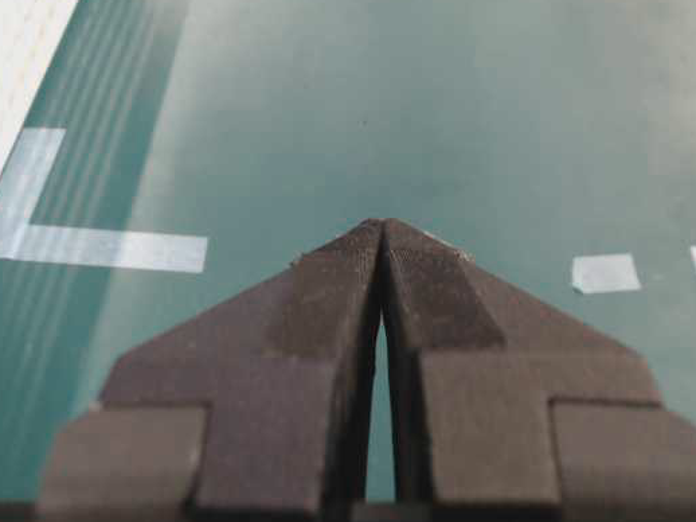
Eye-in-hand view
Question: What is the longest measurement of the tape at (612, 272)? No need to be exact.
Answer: 26 millimetres

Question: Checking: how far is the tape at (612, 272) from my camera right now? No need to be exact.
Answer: 331 millimetres

